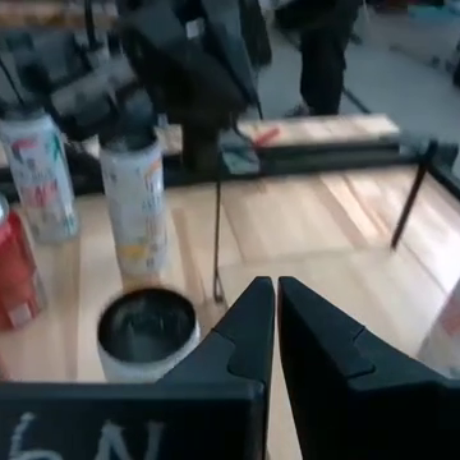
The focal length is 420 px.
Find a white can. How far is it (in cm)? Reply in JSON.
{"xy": [28, 129], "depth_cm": 40.8}
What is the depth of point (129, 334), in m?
0.22
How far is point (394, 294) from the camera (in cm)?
40.6
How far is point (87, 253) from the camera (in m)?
0.48
